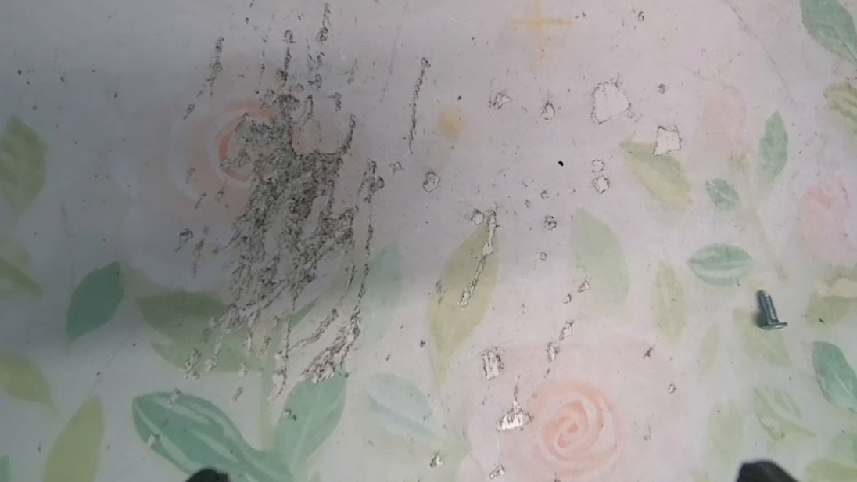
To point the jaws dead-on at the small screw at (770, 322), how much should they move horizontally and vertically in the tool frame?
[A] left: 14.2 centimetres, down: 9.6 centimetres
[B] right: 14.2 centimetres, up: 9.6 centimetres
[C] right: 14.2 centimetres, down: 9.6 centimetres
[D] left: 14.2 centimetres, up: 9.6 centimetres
[C]
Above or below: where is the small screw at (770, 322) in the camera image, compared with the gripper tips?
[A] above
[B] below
[A]
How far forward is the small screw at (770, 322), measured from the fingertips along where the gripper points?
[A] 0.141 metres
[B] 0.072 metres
[A]
